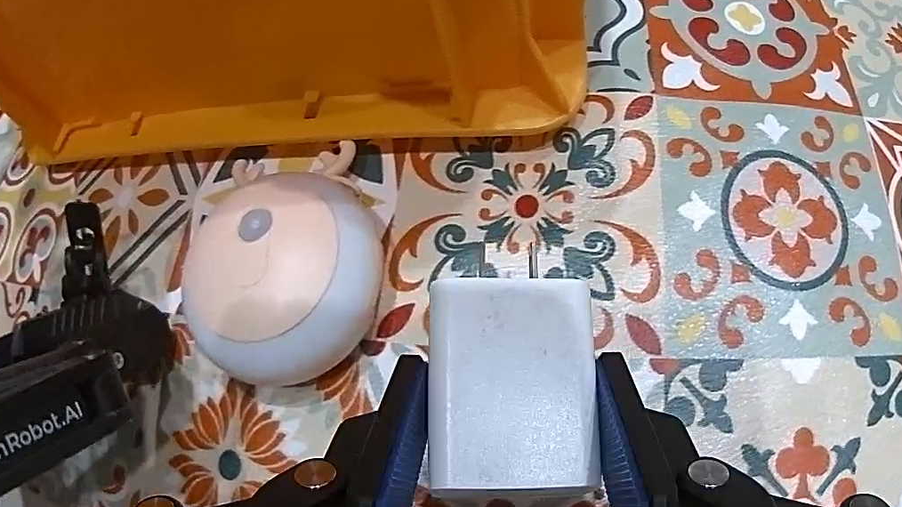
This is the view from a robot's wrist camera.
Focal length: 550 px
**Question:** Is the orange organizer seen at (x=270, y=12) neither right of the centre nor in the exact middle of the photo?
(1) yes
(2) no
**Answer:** 1

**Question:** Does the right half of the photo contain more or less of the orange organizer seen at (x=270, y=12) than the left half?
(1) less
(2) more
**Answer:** 1

